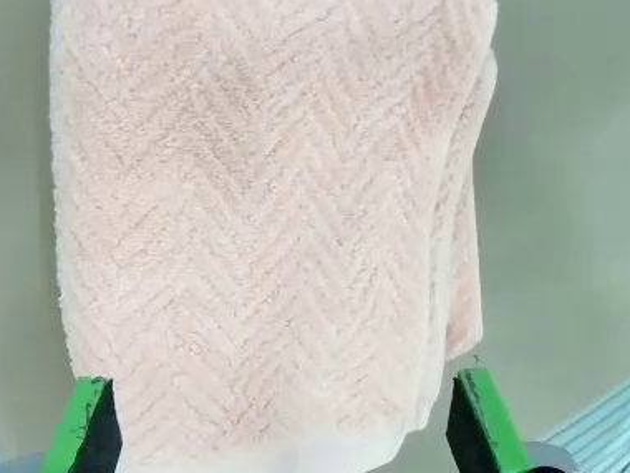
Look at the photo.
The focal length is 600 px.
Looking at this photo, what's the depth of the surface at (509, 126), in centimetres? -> 36.7
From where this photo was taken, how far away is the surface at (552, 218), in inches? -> 16.0
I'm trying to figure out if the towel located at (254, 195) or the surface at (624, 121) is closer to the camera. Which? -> towel located at (254, 195)
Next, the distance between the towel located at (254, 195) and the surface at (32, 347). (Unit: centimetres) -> 13.3
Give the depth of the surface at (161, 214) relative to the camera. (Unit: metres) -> 0.216
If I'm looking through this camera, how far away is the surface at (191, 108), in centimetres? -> 21.2
